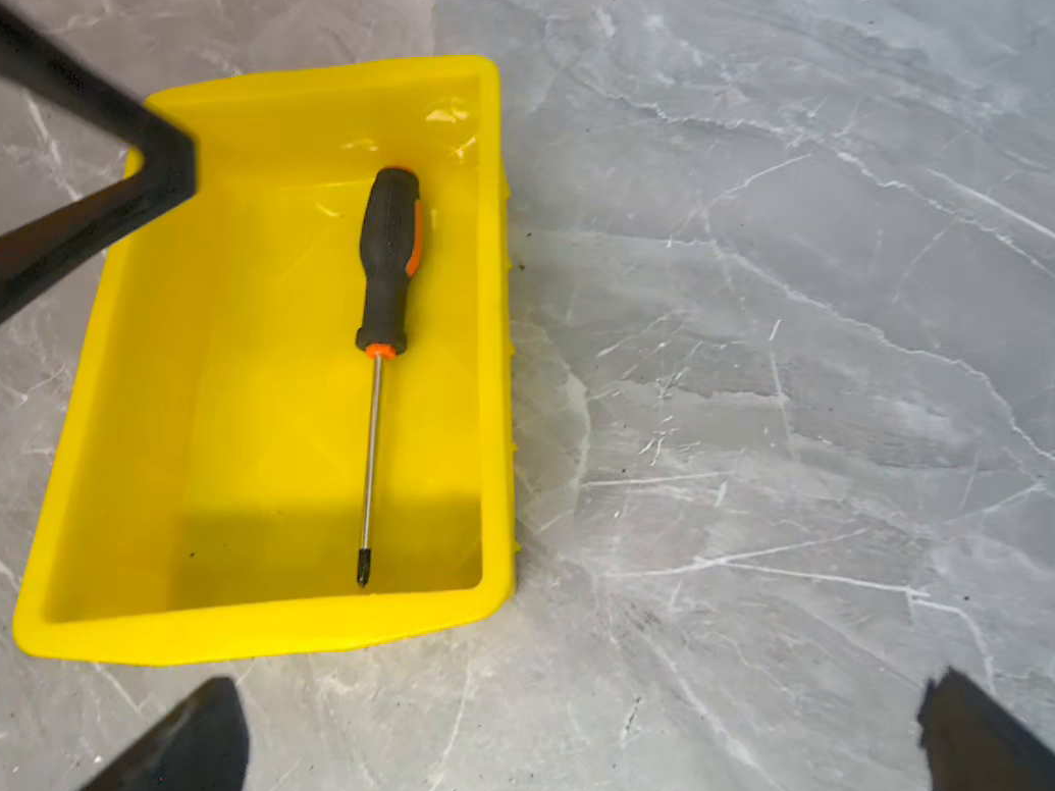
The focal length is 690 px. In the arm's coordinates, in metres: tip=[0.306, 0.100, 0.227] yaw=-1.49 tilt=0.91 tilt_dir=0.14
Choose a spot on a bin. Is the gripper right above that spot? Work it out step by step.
Bin: at (262, 626)
Going straight down, the gripper lands at: (632, 696)
Error right in the image ≈ -0.127 m
Error up in the image ≈ 0.020 m
Image right, in the arm's axes = (cos(yaw), sin(yaw)) = (cos(-1.49), sin(-1.49)) = (0.081, -0.997)
Image up, in the arm's axes = (-sin(yaw), cos(yaw)) = (0.997, 0.081)
Move = error right × image right + error up × image up = -0.127 × (0.081, -0.997) + 0.020 × (0.997, 0.081) = (0.010, 0.128) m
Goal = tip + move = (0.306, 0.100) + (0.010, 0.128) = (0.316, 0.228) m
Distance to move = √(0.010² + 0.128²) = 0.128 m
Lined up (within 0.02 m)? 0.128 ≥ 0.02, so no
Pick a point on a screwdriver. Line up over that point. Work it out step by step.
Screwdriver: at (384, 269)
Going straight down, the gripper lands at: (632, 696)
Error right in the image ≈ -0.120 m
Error up in the image ≈ 0.179 m
Image right, in the arm's axes = (cos(yaw), sin(yaw)) = (cos(-1.49), sin(-1.49)) = (0.081, -0.997)
Image up, in the arm's axes = (-sin(yaw), cos(yaw)) = (0.997, 0.081)
Move = error right × image right + error up × image up = -0.120 × (0.081, -0.997) + 0.179 × (0.997, 0.081) = (0.169, 0.134) m
Goal = tip + move = (0.306, 0.100) + (0.169, 0.134) = (0.475, 0.234) m
Distance to move = √(0.169² + 0.134²) = 0.216 m
Lined up before moving (within 0.02 m)? 0.216 ≥ 0.02, so no
